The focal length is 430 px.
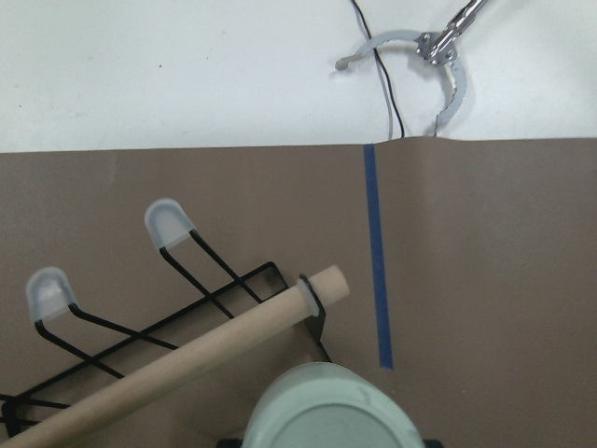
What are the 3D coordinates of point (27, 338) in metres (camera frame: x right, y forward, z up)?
(-0.217, 0.345, -0.089)

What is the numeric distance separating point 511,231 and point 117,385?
0.333 metres

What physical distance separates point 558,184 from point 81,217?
0.425 m

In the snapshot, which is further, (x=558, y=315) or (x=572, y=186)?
(x=572, y=186)

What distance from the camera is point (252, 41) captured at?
0.574 meters

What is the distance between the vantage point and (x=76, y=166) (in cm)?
39.8

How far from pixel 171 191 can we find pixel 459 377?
0.286 m

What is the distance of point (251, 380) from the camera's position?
0.334m

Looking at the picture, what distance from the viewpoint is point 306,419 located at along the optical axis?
0.488ft

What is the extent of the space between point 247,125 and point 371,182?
8.33 inches

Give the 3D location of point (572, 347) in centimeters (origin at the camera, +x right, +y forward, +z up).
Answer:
(21.7, 34.3, -9.6)

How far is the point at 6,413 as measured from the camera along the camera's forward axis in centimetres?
32.0

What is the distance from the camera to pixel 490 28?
579mm

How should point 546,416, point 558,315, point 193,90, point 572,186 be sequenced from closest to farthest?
point 546,416, point 558,315, point 572,186, point 193,90

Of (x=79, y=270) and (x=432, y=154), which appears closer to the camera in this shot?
(x=79, y=270)

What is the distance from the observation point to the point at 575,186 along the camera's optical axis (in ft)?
1.270

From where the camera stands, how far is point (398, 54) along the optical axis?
0.564 m

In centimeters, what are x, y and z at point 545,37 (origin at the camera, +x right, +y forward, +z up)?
(32.7, 57.4, 25.1)

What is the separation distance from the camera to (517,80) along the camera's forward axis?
0.553 meters

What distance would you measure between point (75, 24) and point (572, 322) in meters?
0.670

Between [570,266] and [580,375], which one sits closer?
[580,375]

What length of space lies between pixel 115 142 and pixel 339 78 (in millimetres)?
289

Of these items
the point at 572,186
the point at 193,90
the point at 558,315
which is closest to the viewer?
the point at 558,315
